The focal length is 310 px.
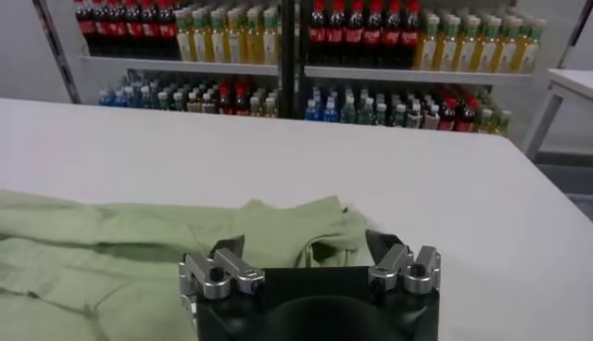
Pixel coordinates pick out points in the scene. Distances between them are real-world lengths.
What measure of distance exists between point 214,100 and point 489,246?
1.270 m

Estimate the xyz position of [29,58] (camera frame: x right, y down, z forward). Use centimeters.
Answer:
(-180.2, -76.6, 203.1)

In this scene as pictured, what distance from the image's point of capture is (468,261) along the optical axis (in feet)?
1.075

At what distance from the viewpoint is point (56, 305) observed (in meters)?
0.278

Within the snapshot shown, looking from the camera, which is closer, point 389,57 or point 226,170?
point 226,170

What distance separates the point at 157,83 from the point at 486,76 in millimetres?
1428

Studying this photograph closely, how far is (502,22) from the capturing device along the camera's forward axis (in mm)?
1112

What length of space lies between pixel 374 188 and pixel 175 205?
0.268m

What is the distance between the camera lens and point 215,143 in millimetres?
531

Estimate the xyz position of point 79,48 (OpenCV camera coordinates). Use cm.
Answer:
(-98.7, -56.0, 136.1)

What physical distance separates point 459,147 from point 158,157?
0.506 metres

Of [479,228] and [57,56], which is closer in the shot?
[479,228]

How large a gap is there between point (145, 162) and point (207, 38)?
3.133 ft

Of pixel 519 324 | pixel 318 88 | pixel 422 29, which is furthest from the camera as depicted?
pixel 318 88

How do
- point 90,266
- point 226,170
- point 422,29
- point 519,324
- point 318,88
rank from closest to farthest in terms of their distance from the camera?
1. point 519,324
2. point 90,266
3. point 226,170
4. point 422,29
5. point 318,88

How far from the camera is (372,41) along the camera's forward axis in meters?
1.183

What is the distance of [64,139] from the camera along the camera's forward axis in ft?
1.747

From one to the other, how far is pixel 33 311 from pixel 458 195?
0.488m

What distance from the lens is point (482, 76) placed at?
118.1 centimetres

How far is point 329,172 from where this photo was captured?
1.522ft

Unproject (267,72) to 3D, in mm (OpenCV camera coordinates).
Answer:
(-135, -418, 1266)

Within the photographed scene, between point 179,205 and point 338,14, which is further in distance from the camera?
point 338,14

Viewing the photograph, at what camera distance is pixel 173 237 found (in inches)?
13.00
